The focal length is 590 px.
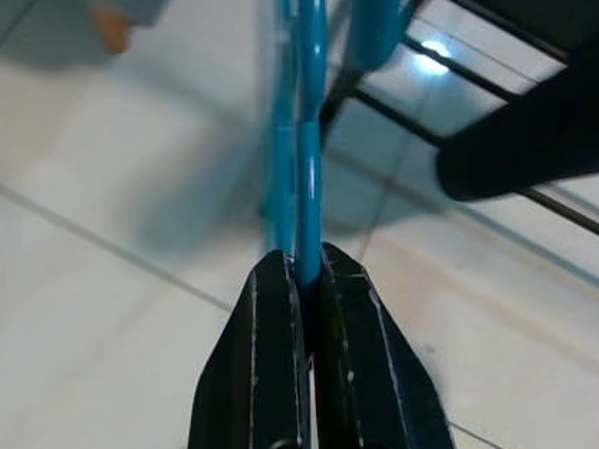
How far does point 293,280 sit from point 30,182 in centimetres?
65.5

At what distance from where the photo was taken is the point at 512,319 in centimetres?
75.8

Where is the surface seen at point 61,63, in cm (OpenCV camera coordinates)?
(-31.0, -20.8, 73.3)

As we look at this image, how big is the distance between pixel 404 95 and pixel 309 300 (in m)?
0.77

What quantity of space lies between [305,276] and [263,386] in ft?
0.08

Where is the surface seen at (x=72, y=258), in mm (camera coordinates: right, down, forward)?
(-256, 39, 651)

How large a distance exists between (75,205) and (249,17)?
1.201 ft

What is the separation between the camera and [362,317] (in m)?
0.08

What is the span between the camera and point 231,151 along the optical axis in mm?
767

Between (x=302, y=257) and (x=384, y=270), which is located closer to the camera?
(x=302, y=257)

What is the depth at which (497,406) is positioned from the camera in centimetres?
71.9

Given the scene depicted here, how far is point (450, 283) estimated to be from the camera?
0.76 metres

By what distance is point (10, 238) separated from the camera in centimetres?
63.9

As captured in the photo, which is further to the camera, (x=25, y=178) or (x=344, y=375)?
(x=25, y=178)

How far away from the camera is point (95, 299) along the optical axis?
0.65 meters

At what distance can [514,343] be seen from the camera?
74.8 cm

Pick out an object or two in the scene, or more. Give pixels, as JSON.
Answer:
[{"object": "blue hanger", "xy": [310, 48]}]
